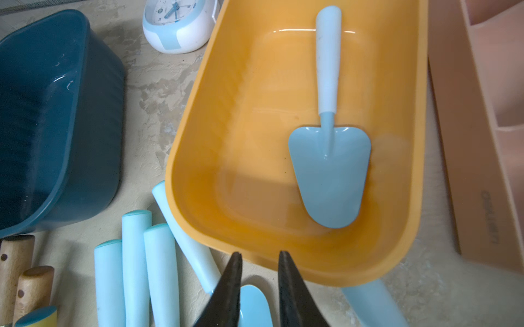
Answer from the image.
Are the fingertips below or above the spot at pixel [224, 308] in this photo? Above
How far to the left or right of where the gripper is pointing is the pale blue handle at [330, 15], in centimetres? 7.0 cm right
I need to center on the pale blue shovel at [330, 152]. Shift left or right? Right
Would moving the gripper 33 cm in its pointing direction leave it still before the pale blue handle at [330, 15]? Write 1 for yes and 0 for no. 0
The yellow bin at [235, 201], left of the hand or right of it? Left
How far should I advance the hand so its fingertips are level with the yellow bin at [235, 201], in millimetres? Roughly 87 mm
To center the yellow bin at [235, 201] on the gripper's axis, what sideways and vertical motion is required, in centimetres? 2.5 cm left and 2.8 cm down
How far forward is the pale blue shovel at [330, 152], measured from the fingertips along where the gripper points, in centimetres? Roughly 9.5 cm
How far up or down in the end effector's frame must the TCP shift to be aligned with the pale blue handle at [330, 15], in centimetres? 12.9 cm up
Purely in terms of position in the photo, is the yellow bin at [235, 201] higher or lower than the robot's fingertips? Higher
